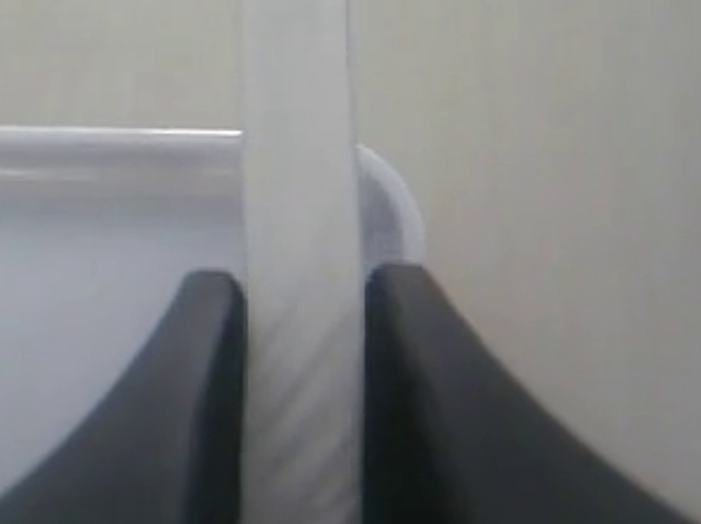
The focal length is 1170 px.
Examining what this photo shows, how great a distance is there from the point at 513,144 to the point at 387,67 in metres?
0.04

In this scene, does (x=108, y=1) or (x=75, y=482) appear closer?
(x=75, y=482)

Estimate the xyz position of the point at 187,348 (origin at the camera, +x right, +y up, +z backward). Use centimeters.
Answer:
(-1.3, -0.7, -9.8)

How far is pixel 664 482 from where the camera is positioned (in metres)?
0.32

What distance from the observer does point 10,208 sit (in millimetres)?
316

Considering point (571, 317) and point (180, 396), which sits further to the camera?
point (571, 317)

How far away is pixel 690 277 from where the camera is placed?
1.109ft

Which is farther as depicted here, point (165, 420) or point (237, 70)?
point (237, 70)

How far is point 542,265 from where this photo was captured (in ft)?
1.09

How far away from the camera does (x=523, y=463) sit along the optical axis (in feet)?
0.27

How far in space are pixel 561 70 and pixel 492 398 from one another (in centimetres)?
26.9

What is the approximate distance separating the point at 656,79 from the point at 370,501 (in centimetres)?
26.5

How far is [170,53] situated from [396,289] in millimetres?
233

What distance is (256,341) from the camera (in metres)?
0.10

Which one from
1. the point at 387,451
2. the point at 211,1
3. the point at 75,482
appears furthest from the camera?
the point at 211,1

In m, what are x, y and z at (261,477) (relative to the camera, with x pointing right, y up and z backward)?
(-0.008, -0.018, -0.104)

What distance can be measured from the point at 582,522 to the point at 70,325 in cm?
25.2

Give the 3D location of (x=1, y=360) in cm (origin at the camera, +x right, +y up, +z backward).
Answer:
(-9.0, -2.5, -30.8)

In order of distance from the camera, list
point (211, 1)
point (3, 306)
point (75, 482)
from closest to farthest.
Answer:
point (75, 482) < point (3, 306) < point (211, 1)

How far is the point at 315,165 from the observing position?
0.355 ft

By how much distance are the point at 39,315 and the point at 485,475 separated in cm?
24.7

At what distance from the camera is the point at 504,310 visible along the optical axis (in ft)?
1.08

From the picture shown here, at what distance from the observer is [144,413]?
0.288 feet
